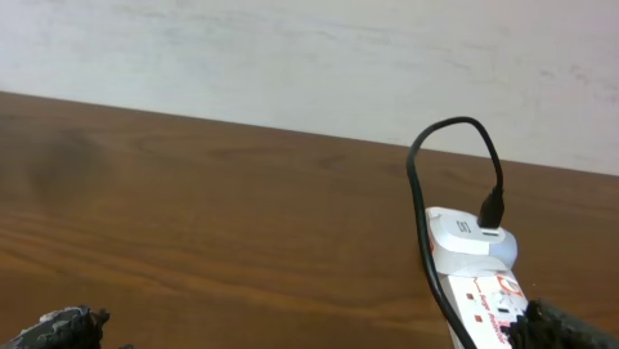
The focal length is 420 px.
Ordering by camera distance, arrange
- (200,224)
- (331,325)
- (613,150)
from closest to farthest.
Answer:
(331,325) → (200,224) → (613,150)

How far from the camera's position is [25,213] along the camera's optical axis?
15.21 inches

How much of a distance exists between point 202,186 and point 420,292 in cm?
25.5

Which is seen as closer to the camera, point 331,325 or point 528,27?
point 331,325

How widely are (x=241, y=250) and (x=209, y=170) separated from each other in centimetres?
15.1

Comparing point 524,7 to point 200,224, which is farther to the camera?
point 524,7

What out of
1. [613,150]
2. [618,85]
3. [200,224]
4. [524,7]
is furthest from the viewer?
[613,150]

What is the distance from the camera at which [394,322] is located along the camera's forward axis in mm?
315

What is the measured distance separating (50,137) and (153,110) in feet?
0.485

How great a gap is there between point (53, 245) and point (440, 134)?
0.509m

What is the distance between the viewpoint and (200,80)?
601 mm

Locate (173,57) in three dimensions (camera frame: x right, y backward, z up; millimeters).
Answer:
(-192, -588, 164)

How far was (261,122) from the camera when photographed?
628mm

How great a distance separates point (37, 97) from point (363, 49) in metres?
0.492

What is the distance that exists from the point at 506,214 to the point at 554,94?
0.213 meters

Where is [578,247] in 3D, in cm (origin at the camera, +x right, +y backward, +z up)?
(28.5, -44.2, -7.8)

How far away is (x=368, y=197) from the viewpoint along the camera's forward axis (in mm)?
474

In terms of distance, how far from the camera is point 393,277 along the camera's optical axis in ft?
1.185

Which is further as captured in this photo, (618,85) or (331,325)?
(618,85)

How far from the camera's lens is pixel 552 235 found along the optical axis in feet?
1.504

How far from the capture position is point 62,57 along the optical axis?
0.595m

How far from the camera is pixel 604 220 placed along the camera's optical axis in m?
0.497

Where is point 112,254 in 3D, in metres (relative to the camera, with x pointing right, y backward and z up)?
(-0.168, -0.349, -0.068)
